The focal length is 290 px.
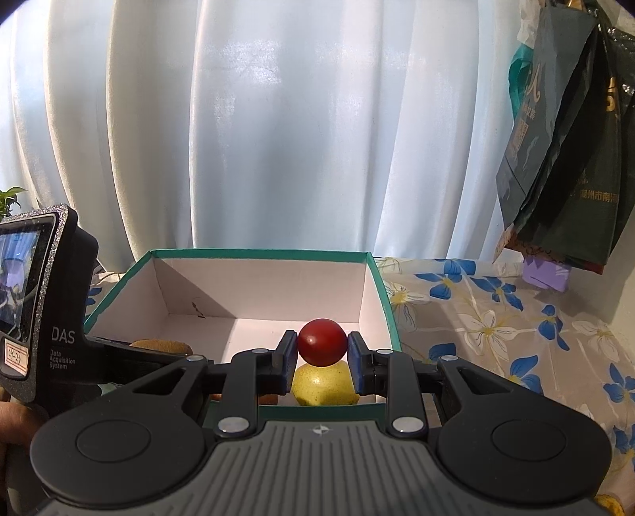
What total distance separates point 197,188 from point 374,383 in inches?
17.71

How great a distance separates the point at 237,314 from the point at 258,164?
0.24 m

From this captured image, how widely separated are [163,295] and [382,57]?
1.613ft

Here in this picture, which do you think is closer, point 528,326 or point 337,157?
point 528,326

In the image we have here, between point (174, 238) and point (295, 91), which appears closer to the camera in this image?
point (295, 91)

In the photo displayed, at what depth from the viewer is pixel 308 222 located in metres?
0.53

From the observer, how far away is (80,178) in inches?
15.25

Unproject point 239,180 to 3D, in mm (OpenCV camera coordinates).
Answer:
(-135, -144, 461)

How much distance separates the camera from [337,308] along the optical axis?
1.247ft

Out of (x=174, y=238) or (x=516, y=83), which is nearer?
(x=516, y=83)

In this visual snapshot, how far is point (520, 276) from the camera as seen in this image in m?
0.50

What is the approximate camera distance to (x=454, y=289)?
0.46 meters

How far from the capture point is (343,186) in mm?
497

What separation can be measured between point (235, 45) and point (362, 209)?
0.36 metres

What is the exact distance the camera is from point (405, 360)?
8.8 centimetres

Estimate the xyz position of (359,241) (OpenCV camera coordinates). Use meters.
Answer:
(0.074, -0.048, 0.561)

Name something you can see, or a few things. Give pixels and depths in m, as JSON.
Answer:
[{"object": "small red round fruit", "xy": [322, 341], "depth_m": 0.132}, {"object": "yellow pear", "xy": [324, 383], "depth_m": 0.248}]

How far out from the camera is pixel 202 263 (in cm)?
34.9
